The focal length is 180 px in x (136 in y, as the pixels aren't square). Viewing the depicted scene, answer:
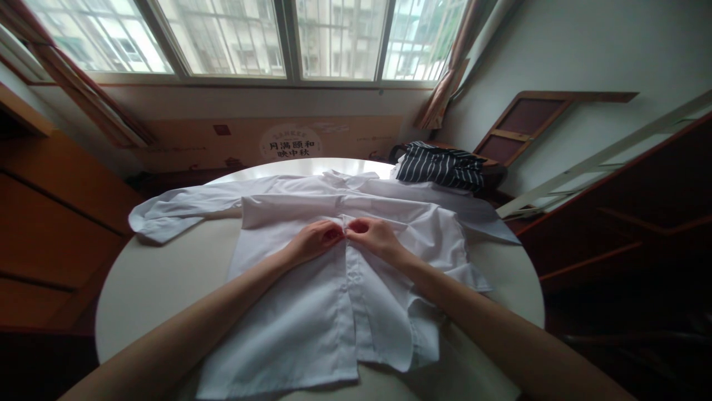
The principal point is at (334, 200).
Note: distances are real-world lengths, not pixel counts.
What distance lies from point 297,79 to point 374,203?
58.79 inches

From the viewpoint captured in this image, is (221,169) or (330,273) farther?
(221,169)

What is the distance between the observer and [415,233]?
0.330m

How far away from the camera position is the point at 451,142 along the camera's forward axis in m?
1.647

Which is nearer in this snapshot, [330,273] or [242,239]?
[330,273]

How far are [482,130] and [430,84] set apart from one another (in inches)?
25.38

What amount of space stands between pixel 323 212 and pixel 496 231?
36.5 centimetres

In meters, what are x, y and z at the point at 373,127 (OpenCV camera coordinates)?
(0.355, -0.895, 1.622)

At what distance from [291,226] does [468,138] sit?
1.830 meters

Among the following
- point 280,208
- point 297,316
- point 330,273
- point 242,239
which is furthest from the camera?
point 280,208

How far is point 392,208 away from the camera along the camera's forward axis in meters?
0.368

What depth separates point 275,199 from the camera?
0.397 m

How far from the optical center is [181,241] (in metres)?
0.348

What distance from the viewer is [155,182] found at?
146.7 centimetres

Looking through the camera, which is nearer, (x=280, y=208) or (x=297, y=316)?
(x=297, y=316)

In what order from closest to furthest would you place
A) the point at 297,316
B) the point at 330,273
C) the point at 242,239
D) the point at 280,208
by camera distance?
the point at 297,316 → the point at 330,273 → the point at 242,239 → the point at 280,208

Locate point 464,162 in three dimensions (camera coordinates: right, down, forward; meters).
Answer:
(0.327, -0.128, 0.445)

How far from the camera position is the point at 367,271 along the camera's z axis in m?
0.248

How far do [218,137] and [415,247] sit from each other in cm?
164.4

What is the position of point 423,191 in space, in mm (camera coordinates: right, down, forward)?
(203, -27, 406)

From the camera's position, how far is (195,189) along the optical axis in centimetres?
49.3

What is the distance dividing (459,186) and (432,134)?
182.6 cm

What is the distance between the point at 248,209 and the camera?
0.383 meters
